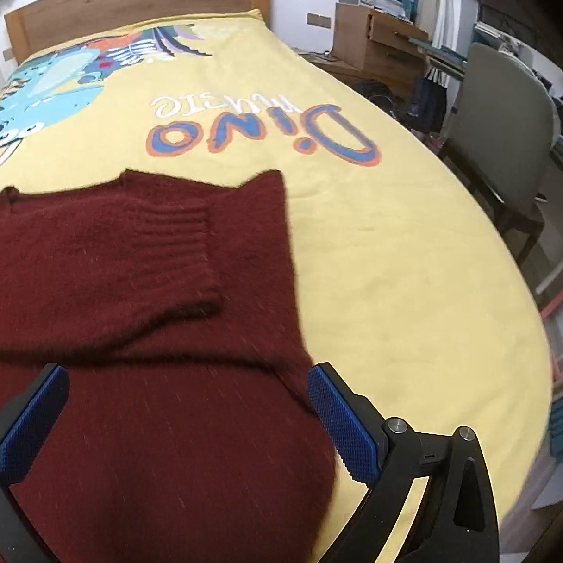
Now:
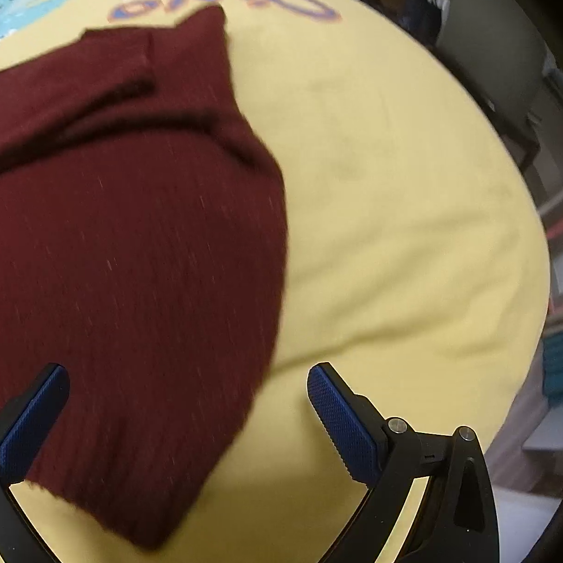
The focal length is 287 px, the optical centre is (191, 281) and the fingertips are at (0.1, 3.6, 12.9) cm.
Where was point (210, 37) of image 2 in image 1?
[273, 224]
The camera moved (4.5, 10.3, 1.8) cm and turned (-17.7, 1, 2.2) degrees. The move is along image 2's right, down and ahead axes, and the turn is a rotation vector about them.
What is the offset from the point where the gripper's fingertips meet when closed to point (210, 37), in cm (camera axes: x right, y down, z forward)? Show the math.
Match in image 1: (273, 224)
Lens distortion: too large to triangulate
Depth by eye ≈ 18.8 cm
Right of the camera ≈ 1.8 cm
Down from the camera ≈ -22.0 cm
Offset = (right, down, depth) − fingertips = (1.8, -22.0, 18.8) − (0.1, 3.6, 12.9) = (1.7, -25.6, 5.9) cm
Between the fingers? no
